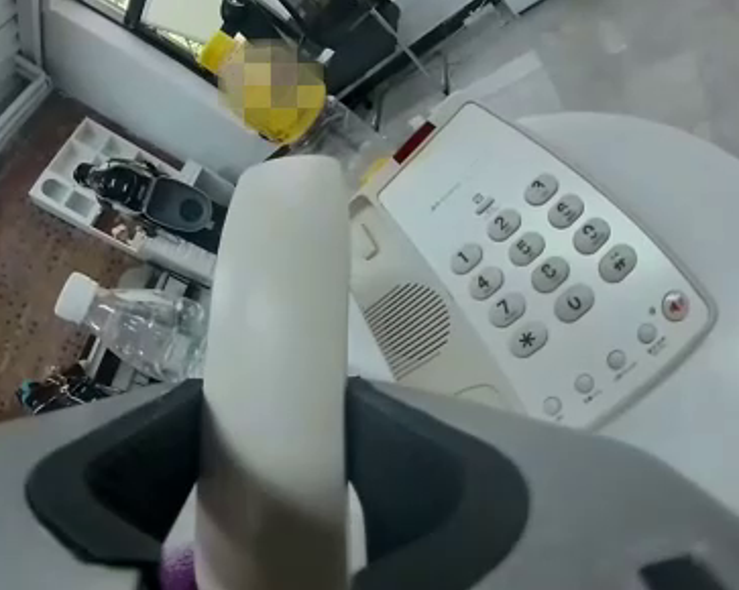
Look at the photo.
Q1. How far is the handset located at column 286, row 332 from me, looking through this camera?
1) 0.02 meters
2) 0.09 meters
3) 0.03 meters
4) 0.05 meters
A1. 2

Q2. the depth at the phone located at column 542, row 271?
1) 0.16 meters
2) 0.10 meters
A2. 1

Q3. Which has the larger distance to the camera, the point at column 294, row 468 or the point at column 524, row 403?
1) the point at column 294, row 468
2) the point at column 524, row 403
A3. 2

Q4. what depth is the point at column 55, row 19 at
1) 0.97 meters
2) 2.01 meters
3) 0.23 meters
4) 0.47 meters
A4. 1

